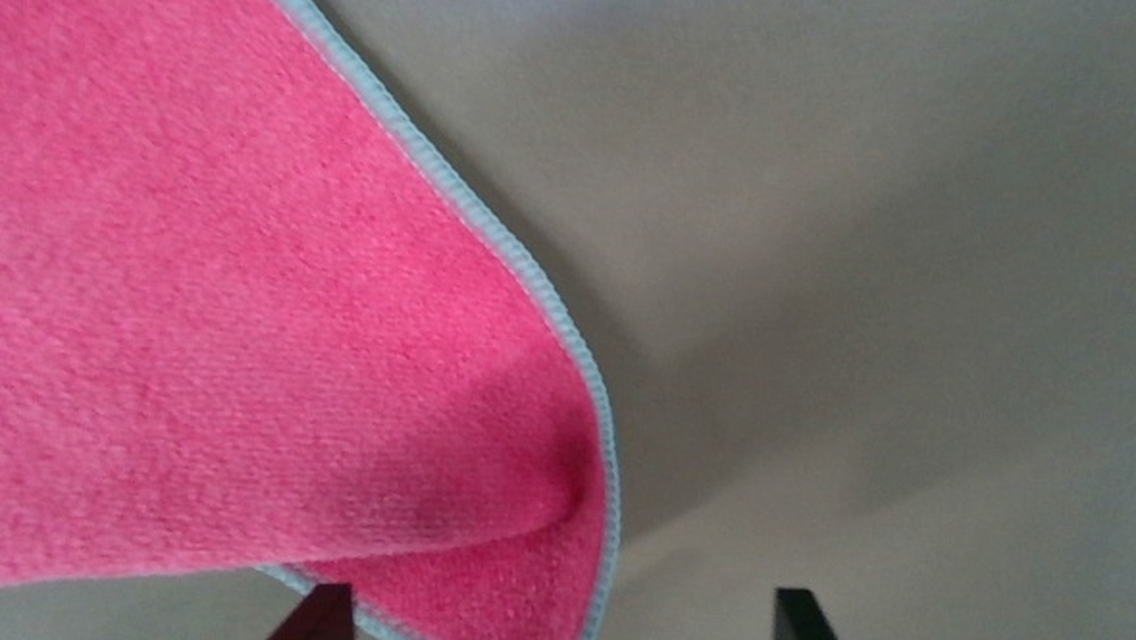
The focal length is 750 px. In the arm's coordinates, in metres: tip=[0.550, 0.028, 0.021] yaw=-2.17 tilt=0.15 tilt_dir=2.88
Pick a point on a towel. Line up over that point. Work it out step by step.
Towel: at (284, 359)
Where the gripper would land: (572, 564)
Offset right in the picture ≈ -0.063 m
Offset up in the picture ≈ 0.053 m
Picture right, in the arm's axes = (cos(yaw), sin(yaw)) = (cos(-2.17), sin(-2.17)) = (-0.564, -0.826)
Picture up, in the arm's axes = (-sin(yaw), cos(yaw)) = (0.826, -0.564)
Move = offset right × picture right + offset up × picture up = -0.063 × (-0.564, -0.826) + 0.053 × (0.826, -0.564) = (0.079, 0.022) m
Target = tip + move = (0.550, 0.028) + (0.079, 0.022) = (0.629, 0.050) m
Distance to move = √(0.079² + 0.022²) = 0.082 m
Already lined up (within 0.02 m)? 0.082 ≥ 0.02, so no
